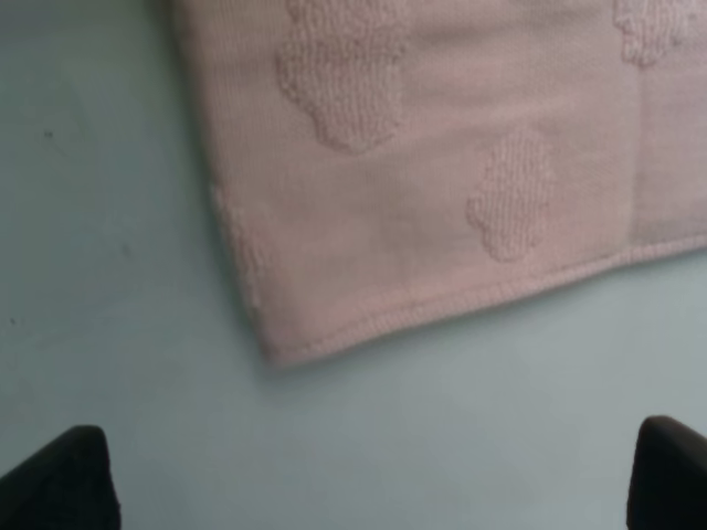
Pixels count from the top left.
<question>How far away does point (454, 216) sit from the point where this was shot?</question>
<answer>The depth is 7.2 inches.</answer>
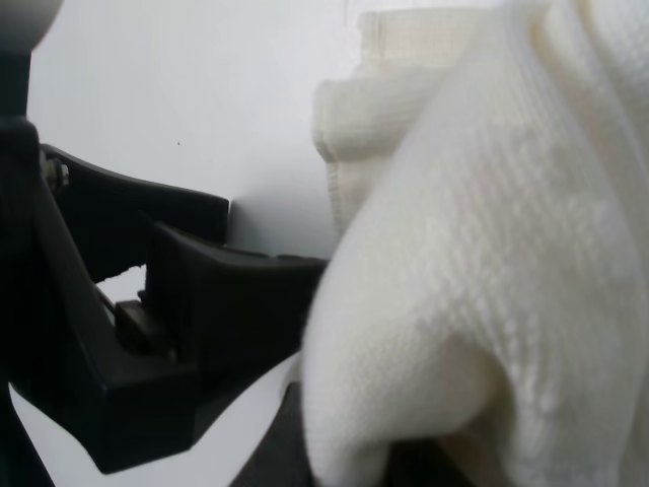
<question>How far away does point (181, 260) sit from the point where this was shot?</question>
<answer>The depth is 5.6 inches.</answer>
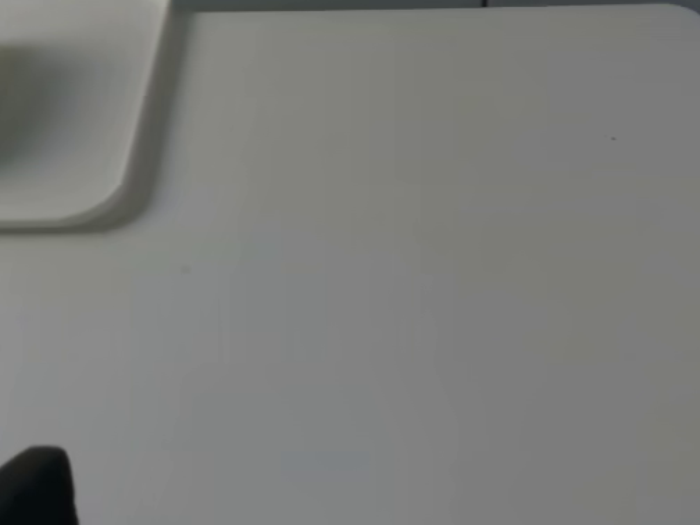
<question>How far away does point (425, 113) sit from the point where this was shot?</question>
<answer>The depth is 22.2 inches.</answer>
